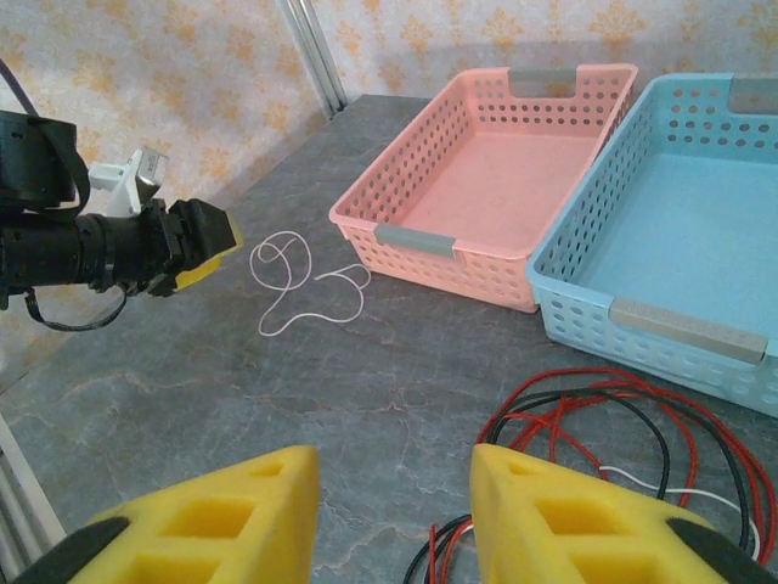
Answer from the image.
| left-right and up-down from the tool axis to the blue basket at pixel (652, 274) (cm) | right: 22; down: 9 |
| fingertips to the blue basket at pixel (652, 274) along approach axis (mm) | 294 |
